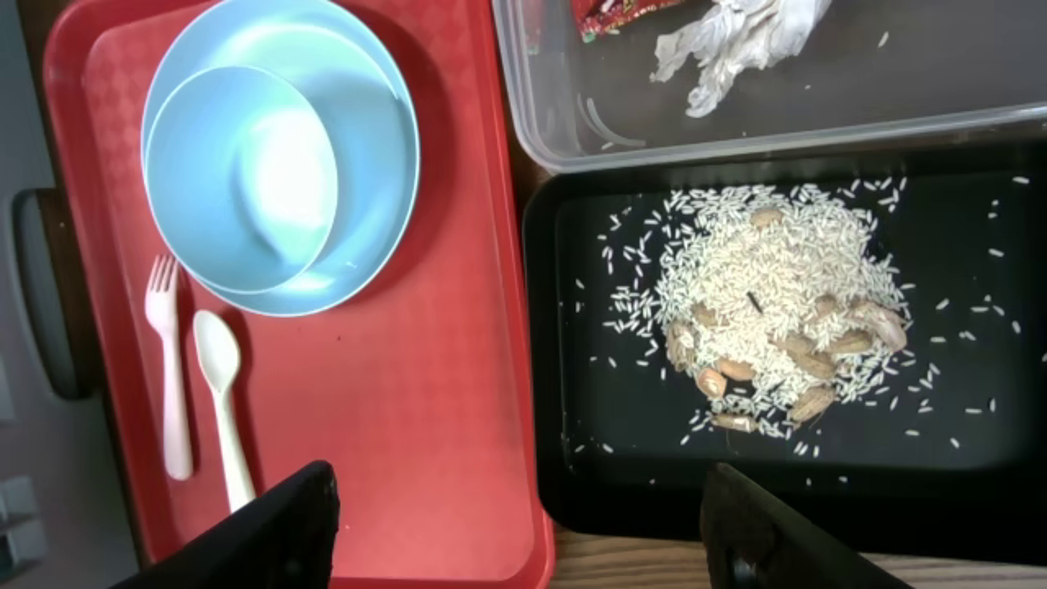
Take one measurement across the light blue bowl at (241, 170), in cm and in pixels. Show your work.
True size ≈ 12.2 cm
Edges: (242, 67), (242, 293)
Apparent size = 293 − 67 = 226 px
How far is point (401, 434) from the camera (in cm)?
33.4
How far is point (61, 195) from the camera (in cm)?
36.9
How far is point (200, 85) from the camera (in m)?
0.280
